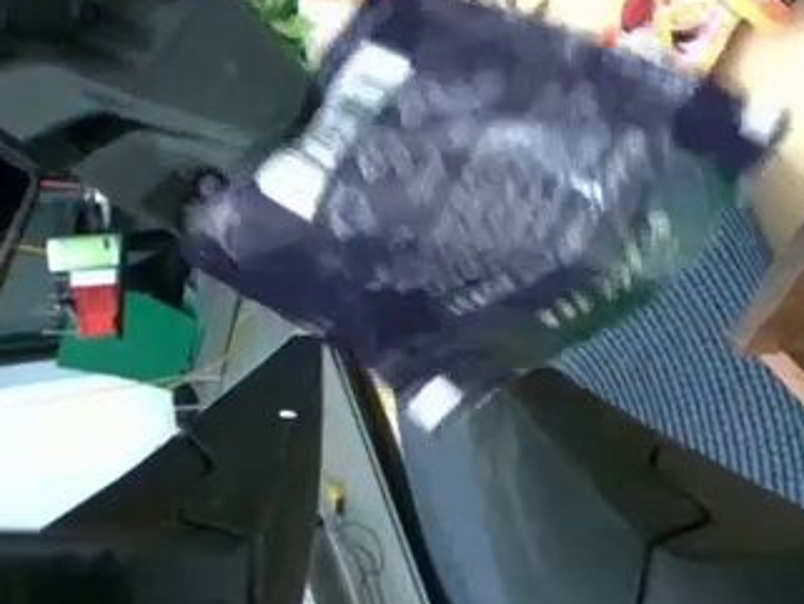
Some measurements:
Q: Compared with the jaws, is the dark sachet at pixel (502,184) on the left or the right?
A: right
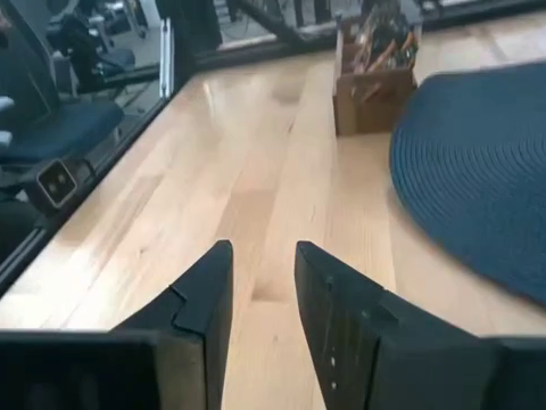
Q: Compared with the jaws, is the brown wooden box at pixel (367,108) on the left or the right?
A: right
